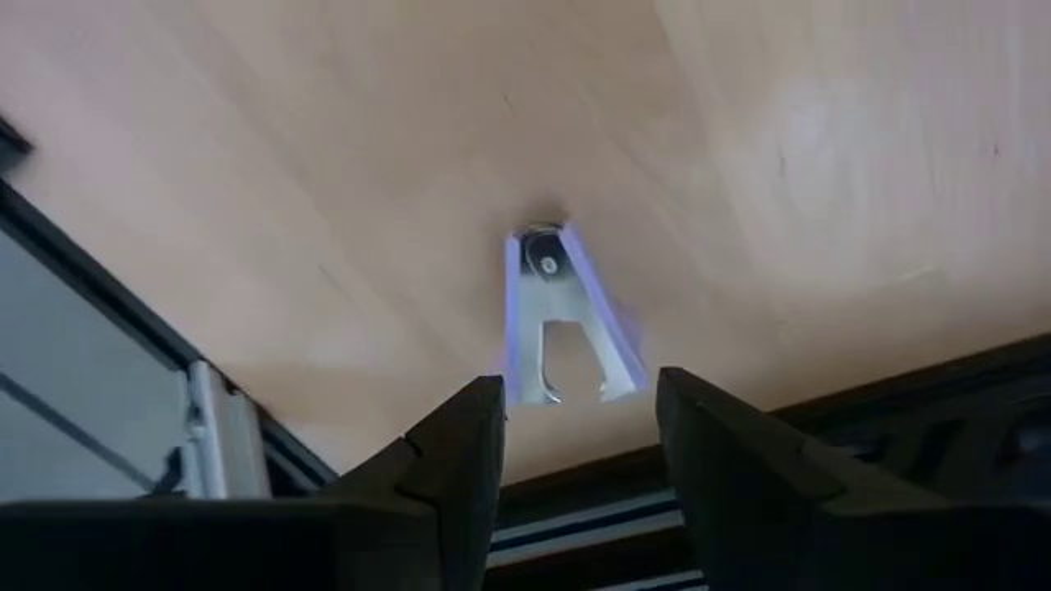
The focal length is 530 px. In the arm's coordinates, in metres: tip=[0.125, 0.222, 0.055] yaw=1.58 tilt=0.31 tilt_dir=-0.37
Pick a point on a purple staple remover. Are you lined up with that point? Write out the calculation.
Purple staple remover: pixel (555, 294)
Where the gripper would land: (586, 243)
Error right in the image ≈ -0.008 m
Error up in the image ≈ -0.016 m
Image right, in the arm's axes = (cos(yaw), sin(yaw)) = (cos(1.58), sin(1.58)) = (-0.009, 1.000)
Image up, in the arm's axes = (-sin(yaw), cos(yaw)) = (-1.000, -0.009)
Move = error right × image right + error up × image up = -0.008 × (-0.009, 1.000) + (-0.016) × (-1.000, -0.009) = (0.016, -0.008) m
Target = tip + move = (0.125, 0.222) + (0.016, -0.008) = (0.141, 0.214) m
Length of the move = √(0.016² + (-0.008)²) = 0.018 m
Lined up (within 0.02 m)? 0.018 < 0.02, so yes
